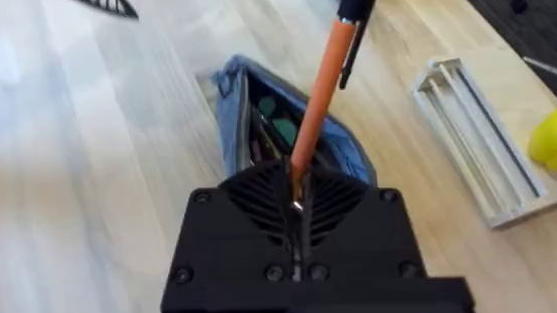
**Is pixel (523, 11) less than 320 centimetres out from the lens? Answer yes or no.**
yes

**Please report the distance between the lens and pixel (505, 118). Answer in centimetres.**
37.8 centimetres

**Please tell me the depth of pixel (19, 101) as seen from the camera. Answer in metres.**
0.429 metres

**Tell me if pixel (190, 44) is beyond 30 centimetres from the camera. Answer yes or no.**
yes

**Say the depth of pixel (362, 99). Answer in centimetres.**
45.2 centimetres

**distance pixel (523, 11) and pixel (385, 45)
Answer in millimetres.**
1621 millimetres

